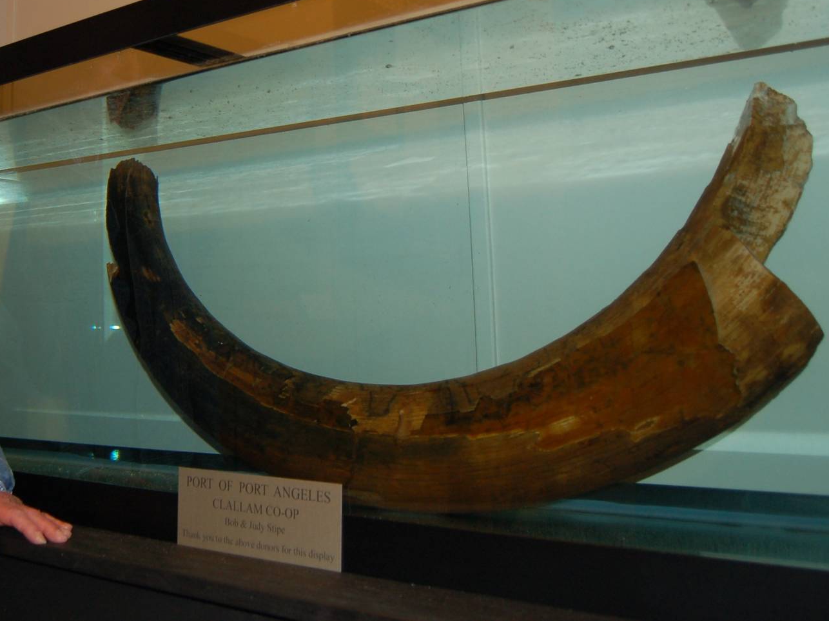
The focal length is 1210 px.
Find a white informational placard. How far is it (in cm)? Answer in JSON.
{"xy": [261, 517], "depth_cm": 113.6}
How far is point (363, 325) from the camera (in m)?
1.144
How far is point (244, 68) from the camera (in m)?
1.224
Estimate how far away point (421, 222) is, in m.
1.110
